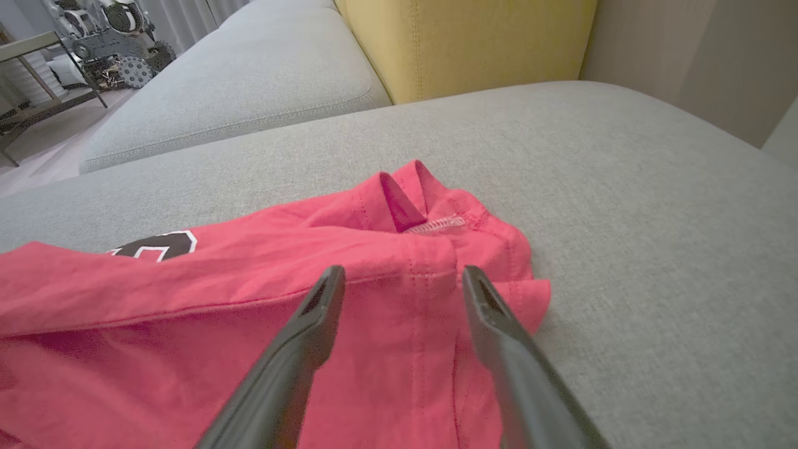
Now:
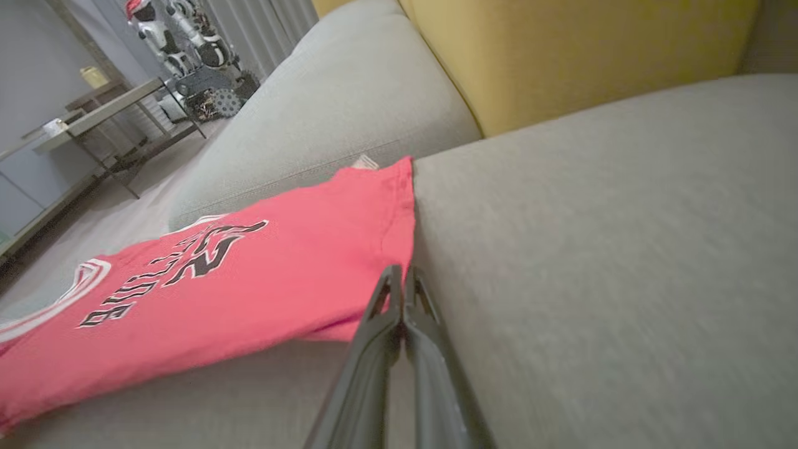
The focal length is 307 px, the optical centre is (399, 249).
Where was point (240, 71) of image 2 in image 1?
[154, 41]
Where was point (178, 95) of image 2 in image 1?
[75, 56]
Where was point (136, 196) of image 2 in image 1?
[14, 163]
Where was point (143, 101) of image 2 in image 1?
[28, 57]
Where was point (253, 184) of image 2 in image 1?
[179, 132]
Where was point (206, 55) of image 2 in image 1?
[114, 17]
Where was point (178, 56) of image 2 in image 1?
[78, 14]
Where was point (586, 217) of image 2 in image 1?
[447, 139]
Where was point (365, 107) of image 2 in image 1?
[296, 76]
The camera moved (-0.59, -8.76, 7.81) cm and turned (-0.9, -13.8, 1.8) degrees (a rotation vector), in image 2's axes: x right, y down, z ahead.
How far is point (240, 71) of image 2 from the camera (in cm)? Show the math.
Same point in image 1: (154, 41)
Lens distortion: too large to triangulate
Estimated depth ≈ 255.5 cm
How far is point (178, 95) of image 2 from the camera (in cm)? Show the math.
Same point in image 1: (75, 56)
Lens distortion: too large to triangulate
Estimated depth ≈ 251.0 cm
